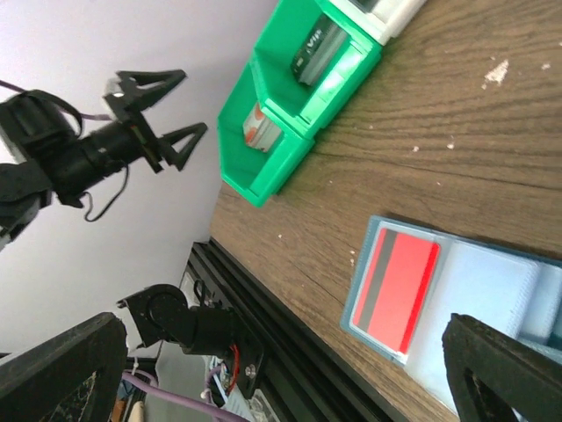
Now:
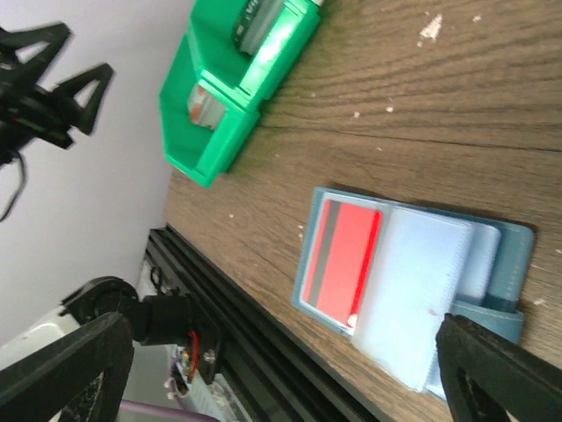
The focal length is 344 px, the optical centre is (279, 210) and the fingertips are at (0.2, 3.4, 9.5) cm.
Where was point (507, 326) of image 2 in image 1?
out of view
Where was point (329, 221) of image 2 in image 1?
[384, 250]
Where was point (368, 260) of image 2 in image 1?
[424, 290]
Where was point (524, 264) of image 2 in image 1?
out of view
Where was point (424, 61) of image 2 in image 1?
[488, 103]
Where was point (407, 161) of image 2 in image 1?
[467, 197]
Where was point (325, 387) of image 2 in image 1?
[368, 412]
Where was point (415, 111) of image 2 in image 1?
[478, 150]
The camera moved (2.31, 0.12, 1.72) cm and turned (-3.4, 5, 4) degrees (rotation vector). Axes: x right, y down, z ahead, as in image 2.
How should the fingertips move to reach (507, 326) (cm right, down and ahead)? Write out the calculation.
Match in image 1: out of view, so can't triangulate
Depth by eye ≈ 16.1 cm
Right of the camera = (x - centre x) × depth / focal length = (507 - 279) × 16.1 / 344 = 10.7 cm
Down from the camera = (y - centre y) × depth / focal length = (326 - 210) × 16.1 / 344 = 5.4 cm
From the fingertips = (right, down, depth) - fingertips = (10.7, 5.4, 16.1) - (0.2, 3.4, 9.5) = (10.5, 2.0, 6.6) cm
Is that point where the fingertips would close? no
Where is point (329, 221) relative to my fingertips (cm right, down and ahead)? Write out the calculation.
Match in image 1: (384, 250)
Lens distortion: small
Without the rotation = (384, 250) rotated by (3.4, -5, -4) degrees = (353, 223)
Disparity in x = 353 - 329 = 24 px
Pixels from centre = 353 - 279 = 74 px
Depth = (focal length × move right - pixels from centre × move ahead) / disparity = (344 × 2.31 - 74 × 1.72) / 24 = (794.64 - 127.28) / 24 = 667.36 / 24 = 27.8 cm
Right of the camera = (x - centre x) × depth / focal length = (329 - 279) × 27.8 / 344 = 4.0 cm
Down from the camera = (y - centre y) × depth / focal length = (221 - 210) × 27.8 / 344 = 0.9 cm
From the fingertips = (right, down, depth) - fingertips = (4.0, 0.9, 27.8) - (0.2, 3.4, 9.5) = (3.8, -2.5, 18.3) cm
Is that point where the fingertips would close? no
